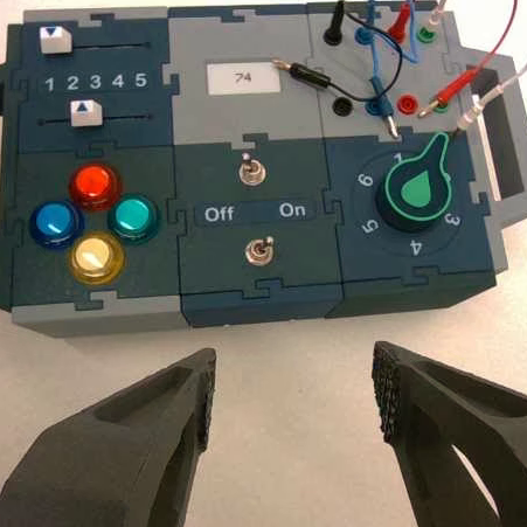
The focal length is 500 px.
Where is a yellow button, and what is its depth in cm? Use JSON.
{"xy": [96, 252], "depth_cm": 29.1}
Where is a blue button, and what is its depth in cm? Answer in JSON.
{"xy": [54, 222], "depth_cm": 29.4}
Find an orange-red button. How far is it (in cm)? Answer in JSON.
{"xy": [96, 185], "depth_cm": 30.0}
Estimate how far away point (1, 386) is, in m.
0.36
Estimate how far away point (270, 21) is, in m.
0.35
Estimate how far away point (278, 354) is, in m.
0.38
